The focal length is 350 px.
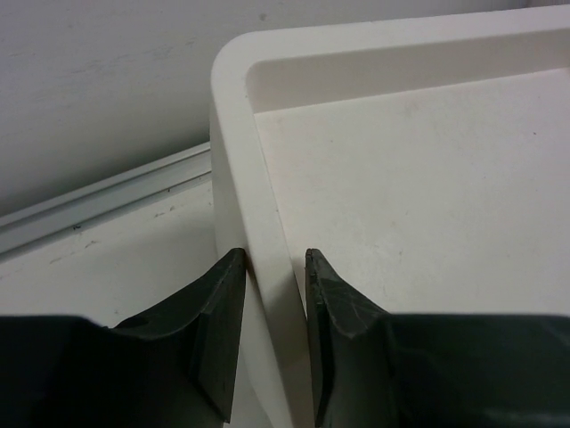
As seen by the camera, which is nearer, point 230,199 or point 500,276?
point 230,199

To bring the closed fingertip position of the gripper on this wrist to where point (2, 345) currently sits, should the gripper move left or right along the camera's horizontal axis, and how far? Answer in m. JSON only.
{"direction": "left", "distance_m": 0.021}

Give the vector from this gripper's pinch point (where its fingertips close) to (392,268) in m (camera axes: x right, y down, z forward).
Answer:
(0.057, 0.008, 0.021)

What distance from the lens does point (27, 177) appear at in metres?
0.346

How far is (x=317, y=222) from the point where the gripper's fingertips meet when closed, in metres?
0.032

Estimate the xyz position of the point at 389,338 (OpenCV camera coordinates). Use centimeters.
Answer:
(1.0, 1.2, 3.3)

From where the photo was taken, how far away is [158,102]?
35.2cm

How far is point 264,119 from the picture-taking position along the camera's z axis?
0.588 ft

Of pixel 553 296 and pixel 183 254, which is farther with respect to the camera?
pixel 183 254

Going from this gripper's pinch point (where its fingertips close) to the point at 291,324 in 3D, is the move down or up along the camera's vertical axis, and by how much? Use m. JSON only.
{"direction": "down", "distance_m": 0.021}

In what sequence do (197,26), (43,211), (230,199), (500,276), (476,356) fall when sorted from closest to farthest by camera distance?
(476,356), (230,199), (500,276), (197,26), (43,211)

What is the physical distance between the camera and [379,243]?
172mm

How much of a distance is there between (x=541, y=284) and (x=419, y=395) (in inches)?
7.72

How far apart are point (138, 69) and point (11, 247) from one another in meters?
0.217

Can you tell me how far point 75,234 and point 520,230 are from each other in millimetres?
386

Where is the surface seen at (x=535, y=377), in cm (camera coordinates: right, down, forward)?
(2.2, 1.4, 3.0)

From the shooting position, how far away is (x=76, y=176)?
37.7cm

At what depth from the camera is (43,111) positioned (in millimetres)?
295

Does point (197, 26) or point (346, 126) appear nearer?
point (346, 126)

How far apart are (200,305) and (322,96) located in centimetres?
13.4

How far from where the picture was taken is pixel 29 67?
0.261m

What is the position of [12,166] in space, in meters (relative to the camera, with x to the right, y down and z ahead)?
(-0.260, -0.050, 0.325)

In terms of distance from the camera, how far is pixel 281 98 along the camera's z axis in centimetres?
17.4

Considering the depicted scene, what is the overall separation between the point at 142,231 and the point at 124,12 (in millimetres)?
203

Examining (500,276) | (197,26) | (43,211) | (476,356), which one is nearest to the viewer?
(476,356)

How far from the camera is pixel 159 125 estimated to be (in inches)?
14.98

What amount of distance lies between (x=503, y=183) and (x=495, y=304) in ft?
0.224
